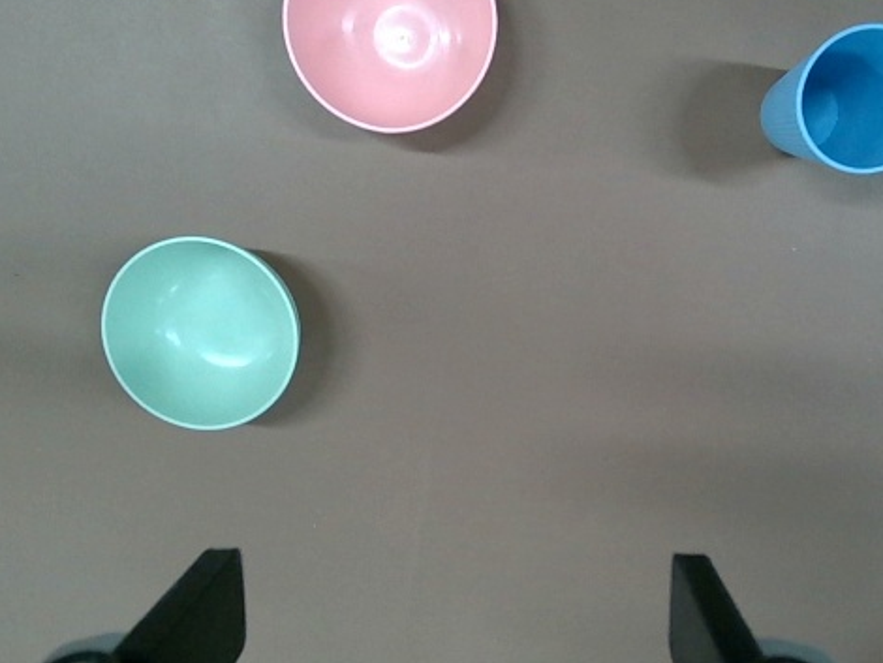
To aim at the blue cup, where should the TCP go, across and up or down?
right 247 millimetres; up 158 millimetres
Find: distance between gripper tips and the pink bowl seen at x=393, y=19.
425 millimetres
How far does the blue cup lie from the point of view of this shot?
478 millimetres
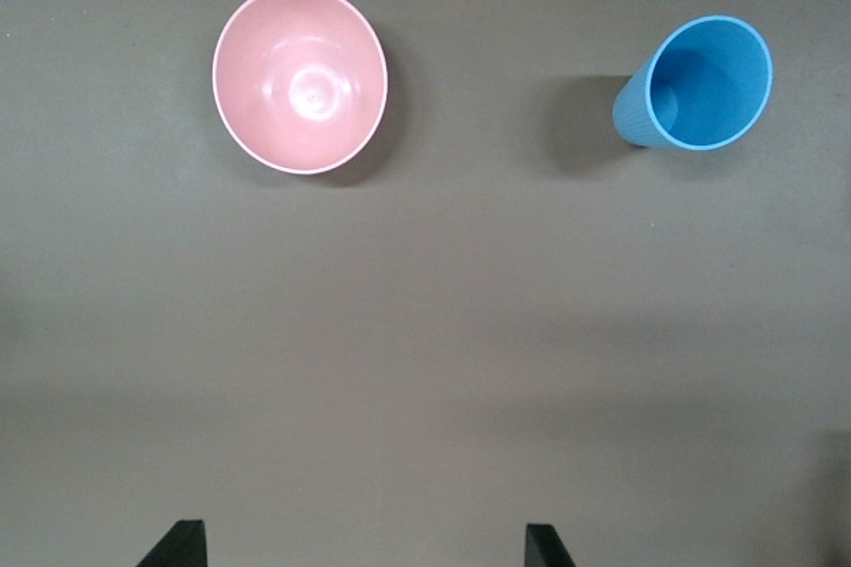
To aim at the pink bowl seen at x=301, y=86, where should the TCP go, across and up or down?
left 75 millimetres; up 237 millimetres
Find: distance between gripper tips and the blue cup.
438 millimetres
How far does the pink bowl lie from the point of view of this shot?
455 millimetres
